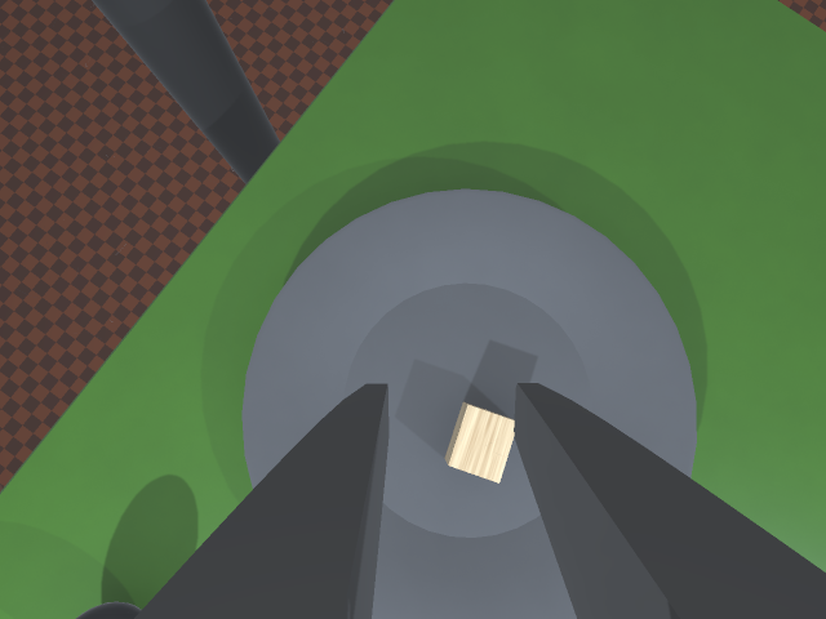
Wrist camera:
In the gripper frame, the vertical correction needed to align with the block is 7.8 cm down.
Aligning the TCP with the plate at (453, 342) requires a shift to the right.
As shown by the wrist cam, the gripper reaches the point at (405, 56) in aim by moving up.
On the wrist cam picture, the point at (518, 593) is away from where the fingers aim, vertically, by 16.4 cm down.
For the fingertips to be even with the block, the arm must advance 12.3 cm.
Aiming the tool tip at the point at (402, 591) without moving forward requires 1.8 cm left and 16.1 cm down.
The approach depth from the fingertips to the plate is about 16.2 cm.
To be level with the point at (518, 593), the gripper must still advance 10.6 cm.
